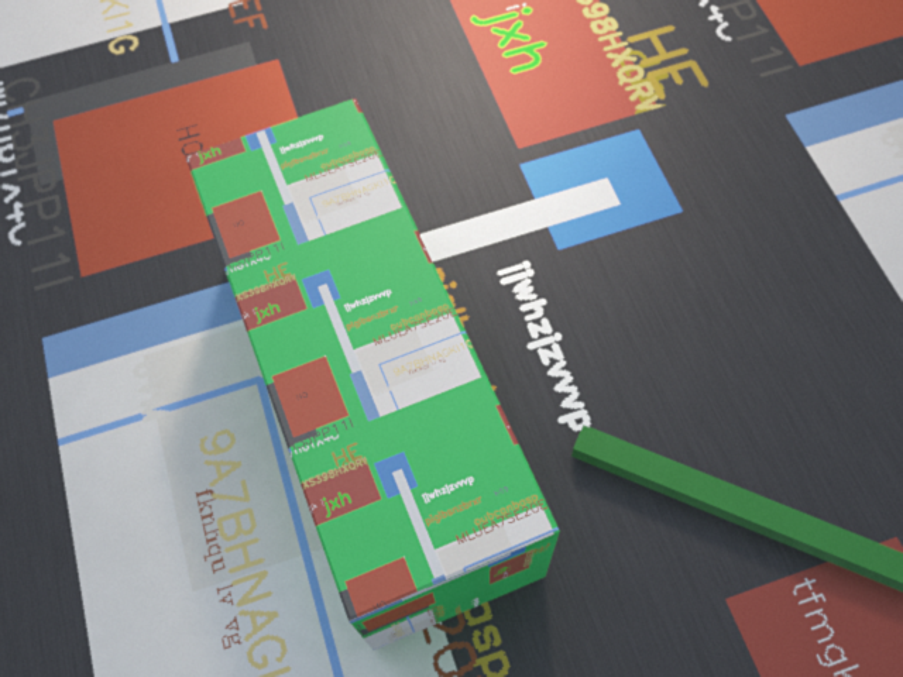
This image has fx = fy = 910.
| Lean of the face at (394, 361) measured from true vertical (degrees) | 90 deg |
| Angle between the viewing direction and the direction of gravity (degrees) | 26 deg |
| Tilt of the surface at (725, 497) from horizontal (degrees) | 0 deg |
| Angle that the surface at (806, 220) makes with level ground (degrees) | 0 deg |
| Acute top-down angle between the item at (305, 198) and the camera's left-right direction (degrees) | 68 deg |
